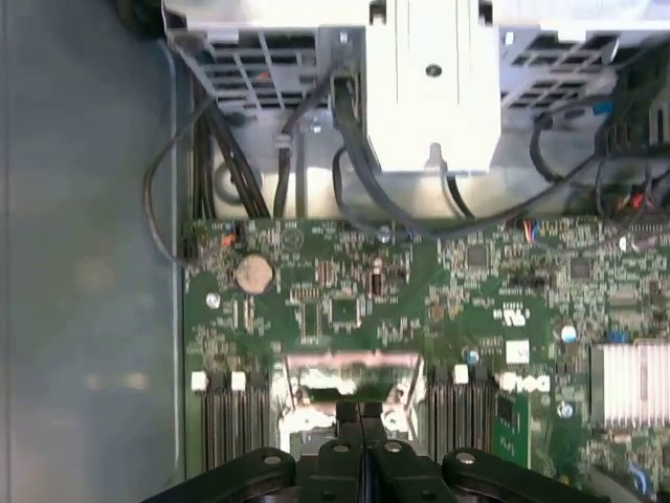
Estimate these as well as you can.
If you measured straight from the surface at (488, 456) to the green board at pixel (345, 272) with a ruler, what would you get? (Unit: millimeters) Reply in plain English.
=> The estimated distance from the green board at pixel (345, 272) to the surface at (488, 456) is 133 mm.
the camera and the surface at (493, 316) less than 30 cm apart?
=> Yes.
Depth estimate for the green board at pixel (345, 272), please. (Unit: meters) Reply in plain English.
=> From the viewpoint of this photo, the green board at pixel (345, 272) is 0.229 m away.
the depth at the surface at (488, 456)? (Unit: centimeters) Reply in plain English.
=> The depth of the surface at (488, 456) is 10.7 cm.
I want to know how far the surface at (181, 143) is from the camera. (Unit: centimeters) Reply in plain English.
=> From where the picture was taken, the surface at (181, 143) is about 22.7 cm away.
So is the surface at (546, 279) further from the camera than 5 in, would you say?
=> Yes.
